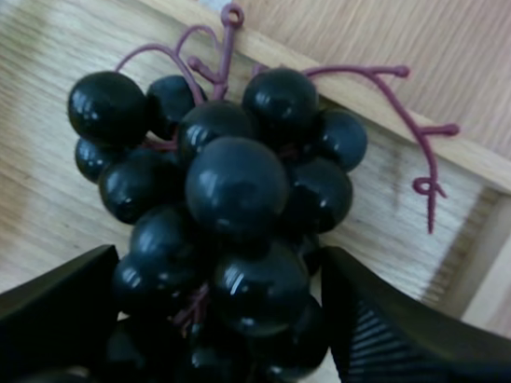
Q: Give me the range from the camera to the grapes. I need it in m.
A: 0.068 m
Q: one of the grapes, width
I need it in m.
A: 0.021 m
